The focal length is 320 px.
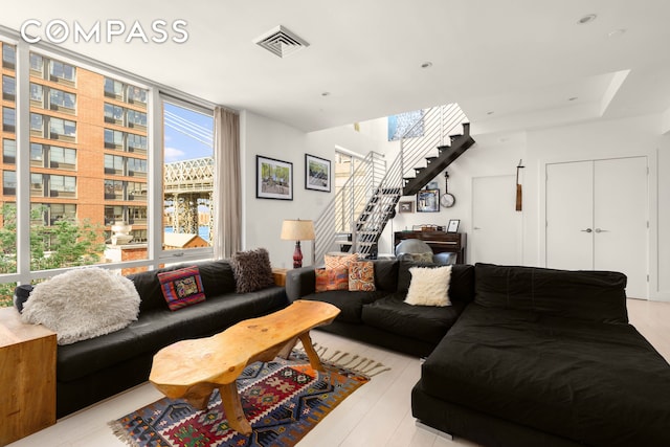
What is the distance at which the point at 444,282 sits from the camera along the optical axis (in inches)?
115

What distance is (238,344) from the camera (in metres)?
1.92

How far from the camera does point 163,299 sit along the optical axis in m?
2.97

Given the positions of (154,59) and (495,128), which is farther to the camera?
(495,128)

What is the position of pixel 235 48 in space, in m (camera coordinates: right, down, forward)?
(-0.90, -1.57, 2.85)

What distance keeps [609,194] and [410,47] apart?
4.15m

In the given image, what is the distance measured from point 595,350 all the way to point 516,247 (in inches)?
191

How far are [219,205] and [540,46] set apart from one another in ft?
12.7

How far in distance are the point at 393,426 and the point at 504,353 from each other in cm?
77

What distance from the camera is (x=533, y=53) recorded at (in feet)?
9.68

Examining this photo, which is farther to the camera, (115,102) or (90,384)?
(115,102)

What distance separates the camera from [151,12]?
2.36 m

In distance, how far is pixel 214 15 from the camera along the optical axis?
2.39 meters

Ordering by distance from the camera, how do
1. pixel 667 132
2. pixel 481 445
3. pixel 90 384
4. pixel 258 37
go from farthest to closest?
pixel 667 132
pixel 258 37
pixel 90 384
pixel 481 445

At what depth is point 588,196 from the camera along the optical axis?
16.2 feet

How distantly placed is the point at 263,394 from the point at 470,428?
1.30 metres

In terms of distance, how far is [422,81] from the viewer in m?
3.57

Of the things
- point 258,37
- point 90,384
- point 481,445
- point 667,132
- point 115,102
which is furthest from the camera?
point 667,132

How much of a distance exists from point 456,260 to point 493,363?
495cm

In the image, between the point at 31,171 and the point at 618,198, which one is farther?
the point at 618,198

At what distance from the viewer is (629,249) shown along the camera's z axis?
472 cm

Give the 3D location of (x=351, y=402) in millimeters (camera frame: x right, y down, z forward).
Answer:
(107, 1176, 2088)

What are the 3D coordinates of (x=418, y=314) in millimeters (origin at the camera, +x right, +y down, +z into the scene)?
(695, 760, 2654)
